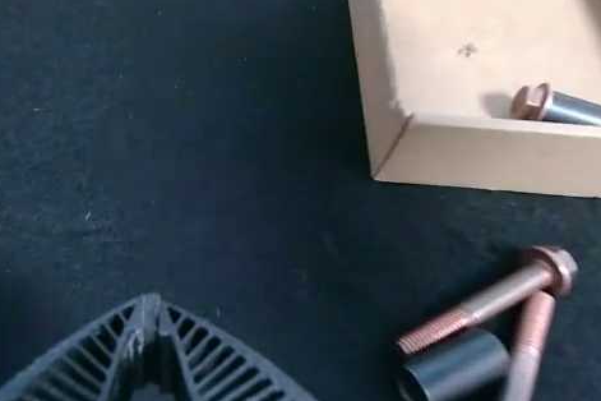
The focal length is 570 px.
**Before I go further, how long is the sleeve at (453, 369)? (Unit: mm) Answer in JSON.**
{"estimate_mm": 35}

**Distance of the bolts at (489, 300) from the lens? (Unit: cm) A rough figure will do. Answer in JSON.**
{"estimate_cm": 20}

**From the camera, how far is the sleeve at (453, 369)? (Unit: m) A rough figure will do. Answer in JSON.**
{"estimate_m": 0.18}

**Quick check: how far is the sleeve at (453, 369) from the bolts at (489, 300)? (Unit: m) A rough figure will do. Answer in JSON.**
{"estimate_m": 0.03}

